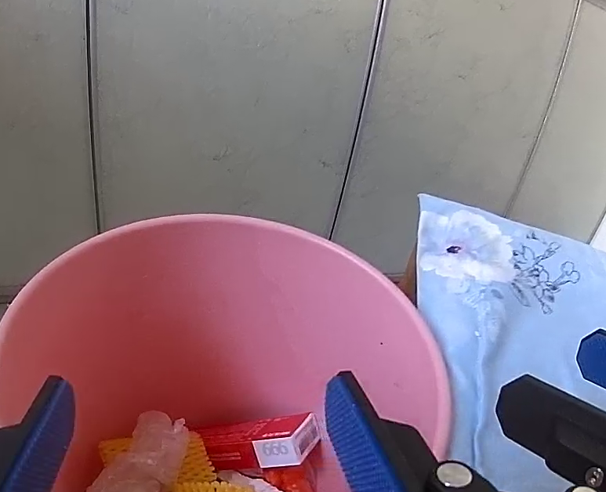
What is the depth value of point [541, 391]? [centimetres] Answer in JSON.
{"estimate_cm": 11.3}
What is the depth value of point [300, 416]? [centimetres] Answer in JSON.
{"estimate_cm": 34.8}
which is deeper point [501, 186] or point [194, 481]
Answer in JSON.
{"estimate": "point [501, 186]"}
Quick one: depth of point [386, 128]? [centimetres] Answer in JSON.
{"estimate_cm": 74.8}
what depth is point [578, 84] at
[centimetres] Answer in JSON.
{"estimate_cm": 79.6}
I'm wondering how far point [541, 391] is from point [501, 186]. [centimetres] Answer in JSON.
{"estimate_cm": 86.9}
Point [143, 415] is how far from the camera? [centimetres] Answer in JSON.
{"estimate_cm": 30.0}
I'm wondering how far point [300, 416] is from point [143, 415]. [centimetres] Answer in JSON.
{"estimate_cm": 11.7}
